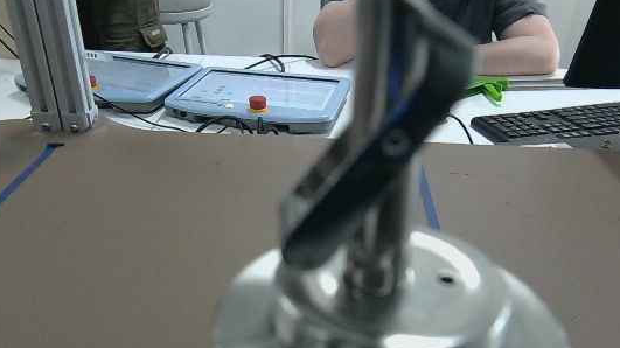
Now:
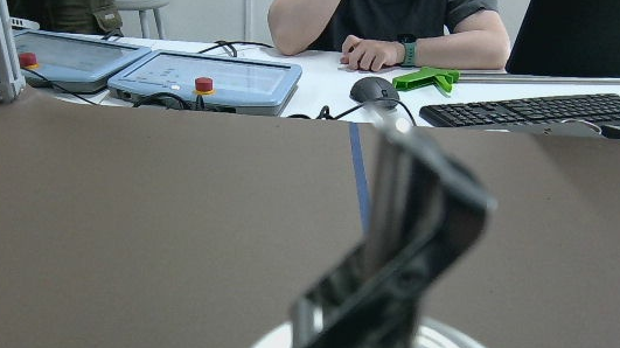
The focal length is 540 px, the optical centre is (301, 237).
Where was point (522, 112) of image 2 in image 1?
[576, 121]
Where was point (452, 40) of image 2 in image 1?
[500, 46]
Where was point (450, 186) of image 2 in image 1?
moved
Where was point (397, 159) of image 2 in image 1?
moved
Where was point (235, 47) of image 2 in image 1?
[281, 60]
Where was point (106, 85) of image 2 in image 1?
[163, 105]
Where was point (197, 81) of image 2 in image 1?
[252, 99]
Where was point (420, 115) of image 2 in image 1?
[472, 126]
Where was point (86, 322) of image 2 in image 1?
out of view
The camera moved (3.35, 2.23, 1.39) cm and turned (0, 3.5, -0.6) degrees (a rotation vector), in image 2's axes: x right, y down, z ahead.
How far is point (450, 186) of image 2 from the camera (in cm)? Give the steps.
Same point in image 1: it moved, so can't triangulate
Estimated depth ≈ 12.7 cm
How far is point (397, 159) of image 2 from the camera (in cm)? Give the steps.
Same point in image 1: it moved, so can't triangulate
Estimated depth ≈ 12.9 cm
